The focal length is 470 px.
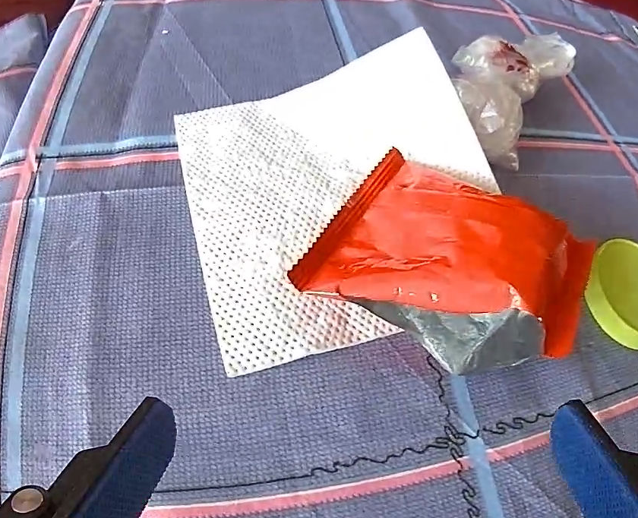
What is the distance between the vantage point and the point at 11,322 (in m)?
0.154

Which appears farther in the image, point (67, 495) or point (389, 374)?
point (389, 374)

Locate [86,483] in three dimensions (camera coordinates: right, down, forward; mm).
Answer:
(-44, 41, 72)

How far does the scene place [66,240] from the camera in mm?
176

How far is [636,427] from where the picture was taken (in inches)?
6.14

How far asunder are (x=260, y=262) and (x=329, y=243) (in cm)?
2.8

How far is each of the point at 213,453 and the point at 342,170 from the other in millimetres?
133

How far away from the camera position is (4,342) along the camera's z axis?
0.149 m

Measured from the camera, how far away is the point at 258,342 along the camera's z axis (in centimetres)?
16.2

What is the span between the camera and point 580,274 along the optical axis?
0.157m

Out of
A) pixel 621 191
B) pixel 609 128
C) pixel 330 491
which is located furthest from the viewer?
pixel 609 128

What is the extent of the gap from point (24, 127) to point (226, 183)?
12.5 cm

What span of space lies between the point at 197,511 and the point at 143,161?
151 mm

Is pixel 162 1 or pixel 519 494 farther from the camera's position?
pixel 162 1

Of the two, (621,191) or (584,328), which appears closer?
(584,328)

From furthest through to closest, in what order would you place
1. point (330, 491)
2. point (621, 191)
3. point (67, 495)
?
point (621, 191)
point (330, 491)
point (67, 495)

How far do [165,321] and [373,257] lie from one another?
0.079 meters

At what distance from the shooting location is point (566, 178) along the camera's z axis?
0.231 meters

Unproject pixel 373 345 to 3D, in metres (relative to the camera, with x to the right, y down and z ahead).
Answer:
(0.020, 0.032, 0.168)

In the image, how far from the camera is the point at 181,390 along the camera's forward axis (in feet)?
0.495

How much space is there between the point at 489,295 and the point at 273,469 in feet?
0.295

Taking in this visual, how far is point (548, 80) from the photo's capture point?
289 mm

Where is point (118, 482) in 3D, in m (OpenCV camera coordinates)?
(-0.041, 0.044, 0.079)
